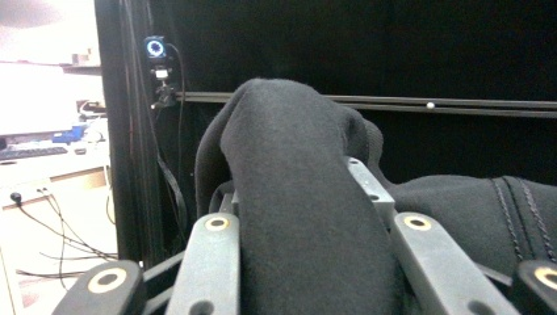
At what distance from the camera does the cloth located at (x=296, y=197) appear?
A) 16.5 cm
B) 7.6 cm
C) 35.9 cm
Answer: B
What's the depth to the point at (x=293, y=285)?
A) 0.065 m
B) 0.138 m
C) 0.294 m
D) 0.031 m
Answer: A
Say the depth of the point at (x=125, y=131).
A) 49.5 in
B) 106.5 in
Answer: A
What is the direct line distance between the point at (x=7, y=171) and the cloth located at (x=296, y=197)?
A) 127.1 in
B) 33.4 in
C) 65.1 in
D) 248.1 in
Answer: C
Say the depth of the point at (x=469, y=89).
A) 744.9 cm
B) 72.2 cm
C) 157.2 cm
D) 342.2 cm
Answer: B
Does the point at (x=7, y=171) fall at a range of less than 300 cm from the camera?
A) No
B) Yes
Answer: B
